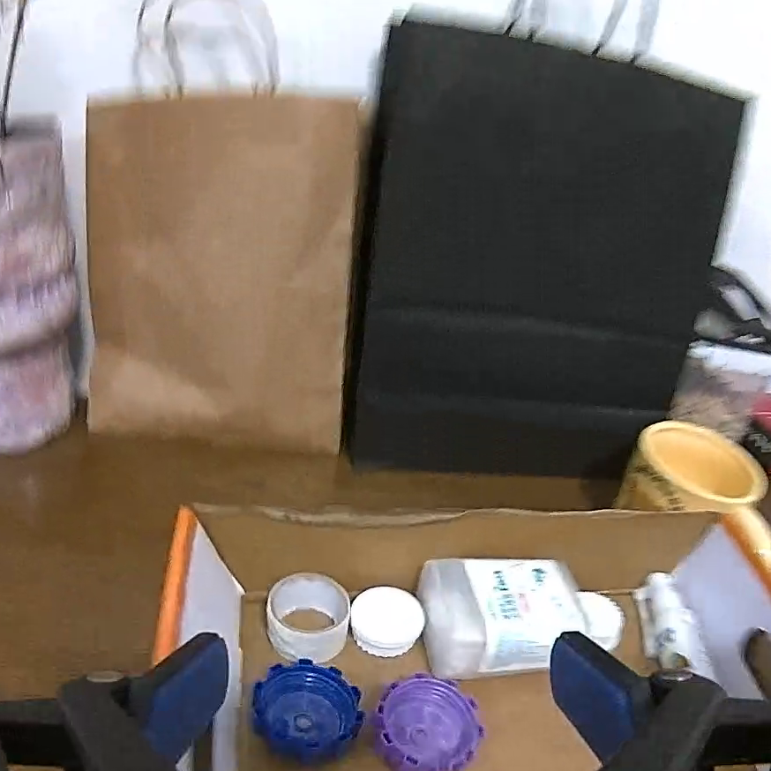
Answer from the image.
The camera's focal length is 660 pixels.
Question: Would the small white spray bottle near (666, 625) be cut away before the middle if you cropped the photo bit by bit from its left side?
Answer: No.

Question: With columns numbered from the right edge, is the column shift that would bring the brown bag near (217, 264) to the centre positive or negative?
Answer: Negative.

Question: Suppose the image were accidentally flipped top-to-bottom. On which side of centre would the brown bag near (217, 264) then be, right or left?
Answer: Left.

